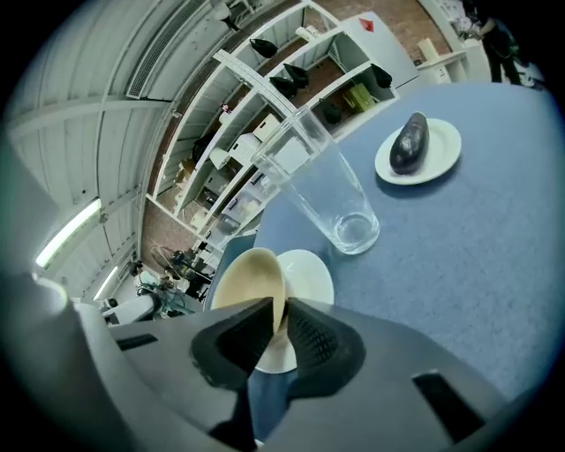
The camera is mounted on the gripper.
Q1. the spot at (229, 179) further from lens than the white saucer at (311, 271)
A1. yes

